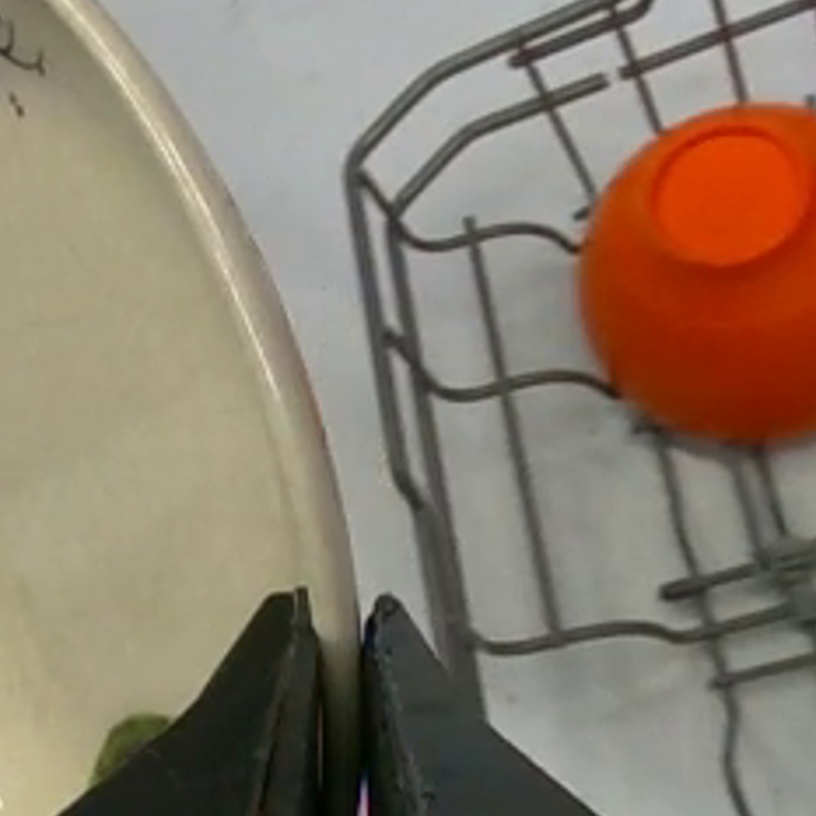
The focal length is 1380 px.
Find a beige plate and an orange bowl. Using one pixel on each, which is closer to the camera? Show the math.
Beige plate: pixel (36, 358), depth ≈ 19.8 cm
Orange bowl: pixel (761, 246), depth ≈ 38.3 cm
Compare the depths: 19.8 < 38.3
Answer: beige plate
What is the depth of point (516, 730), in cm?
42.8
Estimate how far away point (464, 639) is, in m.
0.37
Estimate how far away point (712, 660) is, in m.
0.41
